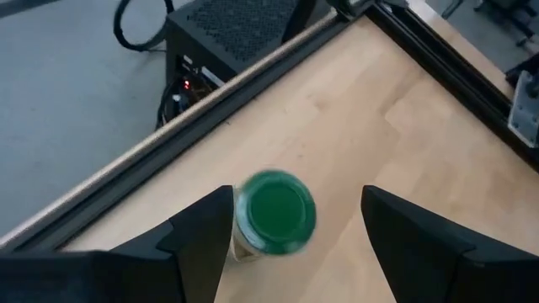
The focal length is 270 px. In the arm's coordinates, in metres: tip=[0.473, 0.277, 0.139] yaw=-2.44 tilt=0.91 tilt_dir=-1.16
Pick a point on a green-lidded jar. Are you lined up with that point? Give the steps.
Green-lidded jar: at (272, 215)
Going straight down, the gripper lands at: (271, 221)
Error right in the picture ≈ 0.001 m
Error up in the picture ≈ 0.003 m
Picture right, in the arm's axes = (cos(yaw), sin(yaw)) = (cos(-2.44), sin(-2.44)) = (-0.764, -0.645)
Picture up, in the arm's axes = (-sin(yaw), cos(yaw)) = (0.645, -0.764)
Move = error right * picture right + error up * picture up = 0.001 * (-0.764, -0.645) + 0.003 * (0.645, -0.764) = (0.001, -0.003) m
Target = tip + move = (0.473, 0.277) + (0.001, -0.003) = (0.474, 0.274) m
Length of the move = sqrt(0.001^2 + (-0.003)^2) = 0.003 m
Lined up (within 0.02 m)? 0.003 < 0.02, so yes
